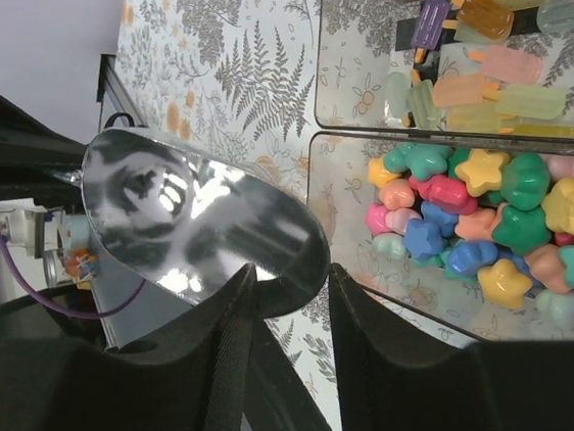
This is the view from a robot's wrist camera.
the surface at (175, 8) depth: 48.9 centimetres
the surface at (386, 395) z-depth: 5.0 centimetres
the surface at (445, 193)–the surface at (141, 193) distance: 14.2 centimetres
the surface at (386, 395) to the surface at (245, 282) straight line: 7.4 centimetres
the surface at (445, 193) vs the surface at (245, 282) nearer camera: the surface at (245, 282)
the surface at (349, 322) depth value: 9.1 centimetres
